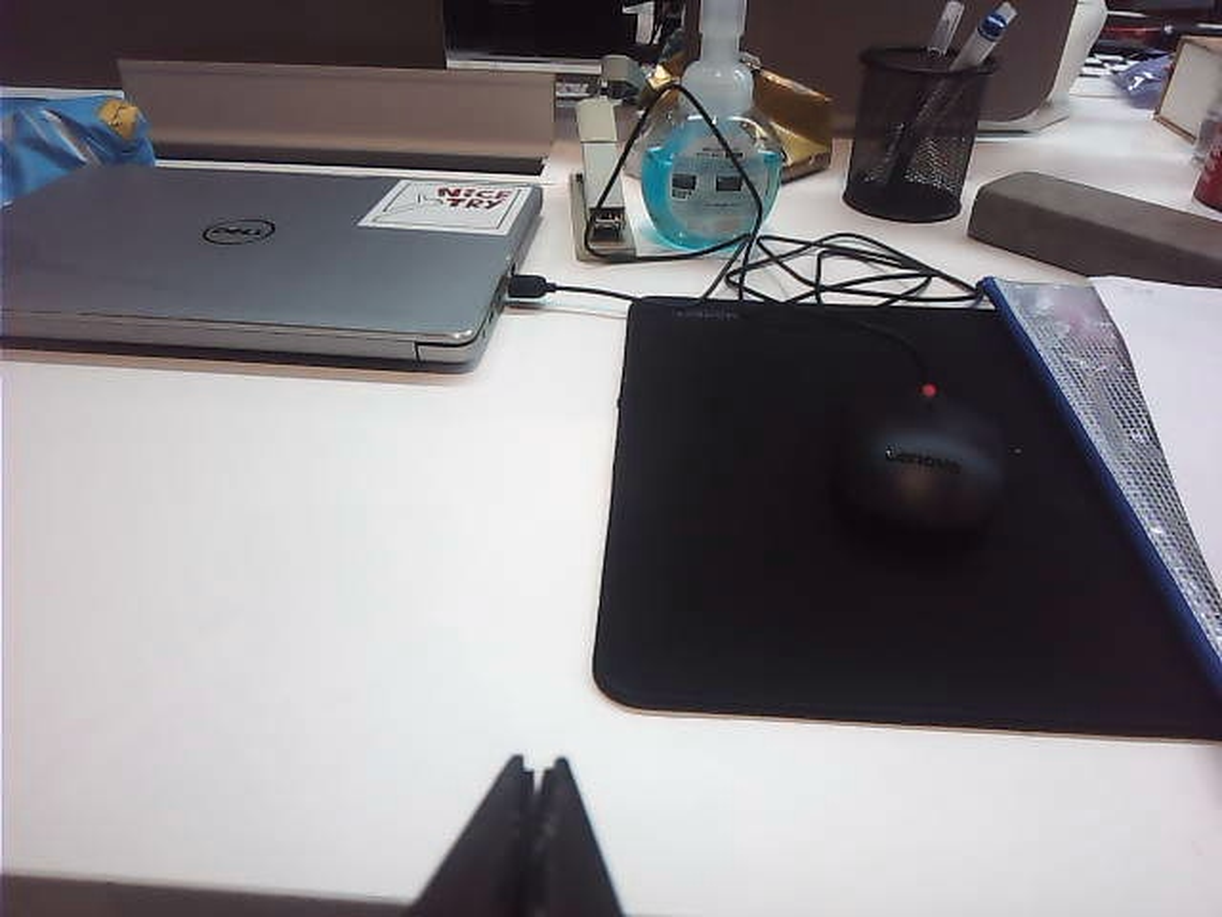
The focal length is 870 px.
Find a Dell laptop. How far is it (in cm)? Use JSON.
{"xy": [298, 266], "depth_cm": 46.6}
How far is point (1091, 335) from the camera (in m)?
0.42
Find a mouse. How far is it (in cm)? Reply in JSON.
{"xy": [923, 459], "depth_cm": 31.3}
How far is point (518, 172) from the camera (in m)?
0.69
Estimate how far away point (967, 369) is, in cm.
42.2
